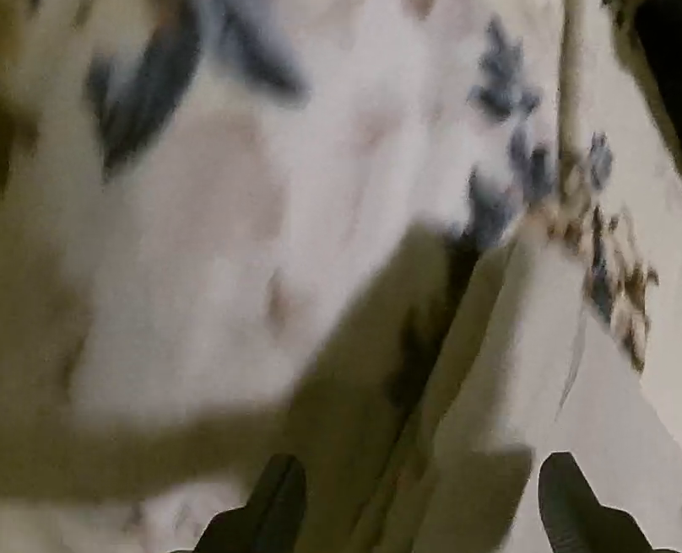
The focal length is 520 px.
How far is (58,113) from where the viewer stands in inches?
4.35

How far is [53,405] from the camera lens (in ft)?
0.35

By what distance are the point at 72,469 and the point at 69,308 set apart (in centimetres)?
3.8

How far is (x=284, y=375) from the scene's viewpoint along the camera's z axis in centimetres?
13.9

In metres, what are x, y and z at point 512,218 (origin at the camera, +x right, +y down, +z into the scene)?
(0.065, -0.023, 0.192)

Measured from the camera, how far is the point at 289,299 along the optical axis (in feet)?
0.46

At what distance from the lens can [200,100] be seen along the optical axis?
0.425 feet

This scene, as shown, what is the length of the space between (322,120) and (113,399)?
96mm

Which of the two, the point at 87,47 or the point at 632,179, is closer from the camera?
the point at 87,47

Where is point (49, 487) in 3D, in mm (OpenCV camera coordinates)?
(-73, 48, 104)

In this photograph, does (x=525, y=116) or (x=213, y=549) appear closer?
(x=213, y=549)

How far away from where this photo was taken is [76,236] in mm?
113

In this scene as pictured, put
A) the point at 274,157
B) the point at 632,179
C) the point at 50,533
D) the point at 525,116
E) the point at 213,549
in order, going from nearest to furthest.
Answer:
the point at 213,549, the point at 50,533, the point at 274,157, the point at 525,116, the point at 632,179

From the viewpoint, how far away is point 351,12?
157 millimetres

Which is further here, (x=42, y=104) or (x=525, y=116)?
(x=525, y=116)

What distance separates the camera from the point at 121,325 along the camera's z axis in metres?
0.12

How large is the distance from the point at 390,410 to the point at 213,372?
0.192 feet

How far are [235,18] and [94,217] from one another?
6.9cm

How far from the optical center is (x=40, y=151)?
108 mm

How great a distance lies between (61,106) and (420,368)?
132mm

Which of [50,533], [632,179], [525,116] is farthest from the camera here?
[632,179]

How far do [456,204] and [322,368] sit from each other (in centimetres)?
7.5

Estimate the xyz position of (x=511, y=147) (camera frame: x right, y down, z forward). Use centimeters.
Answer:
(6.6, -5.3, 19.6)
